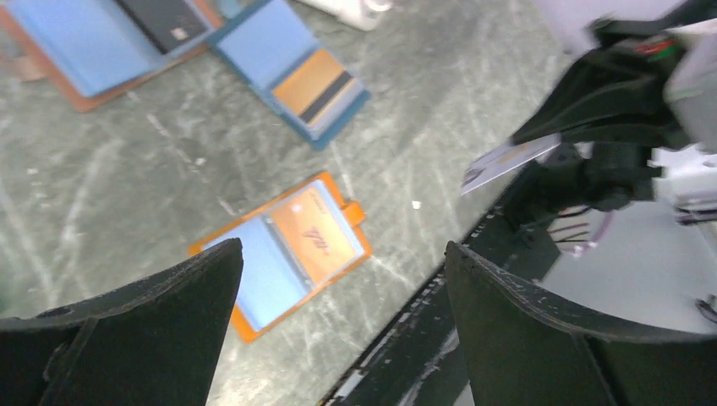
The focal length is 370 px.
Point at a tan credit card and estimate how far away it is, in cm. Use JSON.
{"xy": [314, 237], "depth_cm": 37.1}
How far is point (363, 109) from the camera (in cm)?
43.5
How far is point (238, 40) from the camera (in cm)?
36.9
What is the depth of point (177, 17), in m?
0.351
